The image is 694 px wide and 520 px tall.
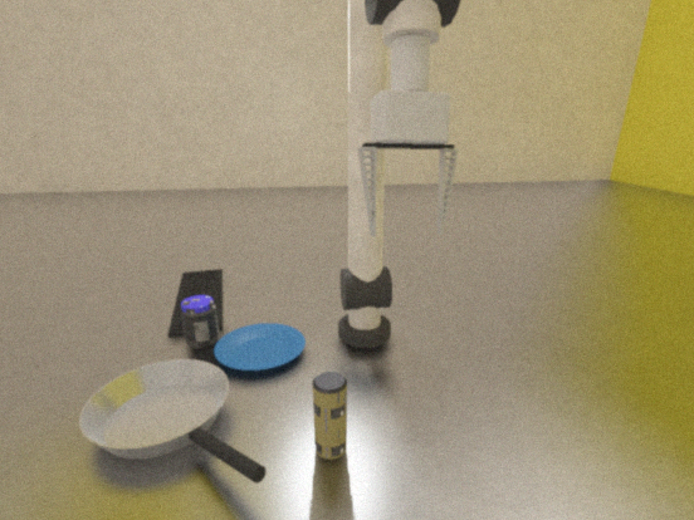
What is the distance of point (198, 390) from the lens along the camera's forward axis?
2.591ft

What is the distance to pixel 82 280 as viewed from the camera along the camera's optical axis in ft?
4.402

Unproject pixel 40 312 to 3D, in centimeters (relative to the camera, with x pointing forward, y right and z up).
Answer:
(112.2, -85.3, -14.6)

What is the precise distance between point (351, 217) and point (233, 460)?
53.2 centimetres

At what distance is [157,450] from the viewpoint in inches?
24.31

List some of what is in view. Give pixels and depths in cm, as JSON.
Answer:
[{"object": "pan", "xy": [164, 413], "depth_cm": 72.4}, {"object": "jar", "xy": [199, 322], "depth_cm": 91.5}, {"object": "can", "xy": [330, 415], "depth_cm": 59.7}, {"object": "plate", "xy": [259, 346], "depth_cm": 94.6}]

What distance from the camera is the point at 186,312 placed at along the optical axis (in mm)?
910

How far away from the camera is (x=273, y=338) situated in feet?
3.210

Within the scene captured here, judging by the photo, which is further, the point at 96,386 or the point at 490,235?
the point at 490,235

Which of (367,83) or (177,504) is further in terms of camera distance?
(367,83)

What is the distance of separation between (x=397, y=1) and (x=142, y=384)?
781mm

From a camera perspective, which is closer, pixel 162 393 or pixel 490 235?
pixel 162 393

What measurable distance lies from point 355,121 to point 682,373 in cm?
86.9

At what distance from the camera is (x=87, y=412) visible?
677 mm

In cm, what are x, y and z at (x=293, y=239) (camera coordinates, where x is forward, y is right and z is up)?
(180.6, -23.8, 9.1)

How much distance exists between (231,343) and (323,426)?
16.39 inches

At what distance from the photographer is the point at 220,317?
106.4cm

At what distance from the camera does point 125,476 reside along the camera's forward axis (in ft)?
1.965
